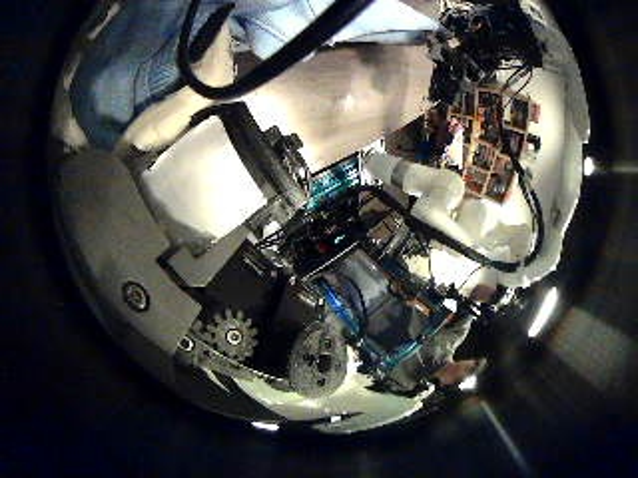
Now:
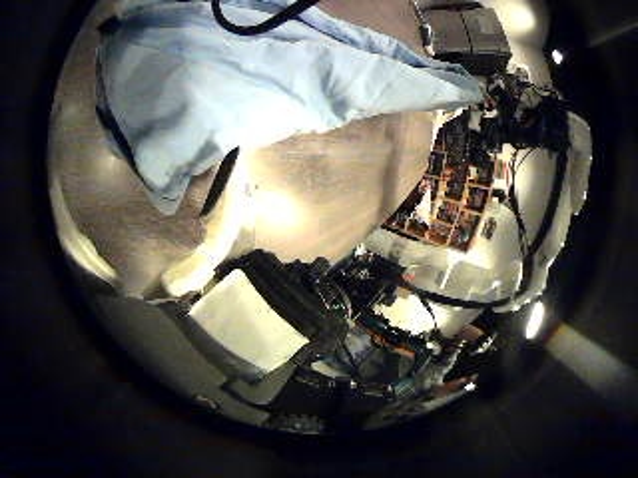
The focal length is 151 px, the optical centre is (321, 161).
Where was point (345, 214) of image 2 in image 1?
[306, 113]
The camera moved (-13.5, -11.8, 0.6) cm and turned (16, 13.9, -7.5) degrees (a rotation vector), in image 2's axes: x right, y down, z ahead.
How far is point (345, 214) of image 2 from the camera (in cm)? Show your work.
Match in image 1: (306, 113)
Lens distortion: small
Without the rotation = (306, 113) rotated by (-16, -13.9, 7.5) degrees = (273, 152)
Disparity in x = 273 − 345 = -72 px
Pixels from centre = 273 − 321 = -48 px
Depth = (focal length × move right − pixels from centre × move ahead) ÷ disparity = (151 × (-13.5) − (-48) × 0.6) ÷ (-72) = (-2038.5 − (-28.8)) ÷ (-72) = -2009.7 ÷ (-72) = 27.9 cm
